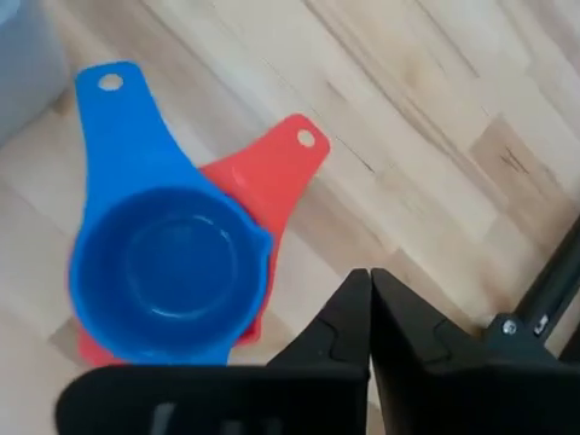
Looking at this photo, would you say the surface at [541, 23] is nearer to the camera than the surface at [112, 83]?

No

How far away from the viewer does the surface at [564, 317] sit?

About 28cm

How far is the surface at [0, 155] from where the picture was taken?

About 22cm

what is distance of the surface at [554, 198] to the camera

About 29cm

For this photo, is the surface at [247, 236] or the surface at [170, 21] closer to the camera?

The surface at [247, 236]

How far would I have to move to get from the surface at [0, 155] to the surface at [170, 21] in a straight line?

About 12cm

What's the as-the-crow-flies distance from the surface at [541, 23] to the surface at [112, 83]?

About 32cm

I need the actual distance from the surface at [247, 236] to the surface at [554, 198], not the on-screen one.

About 25cm

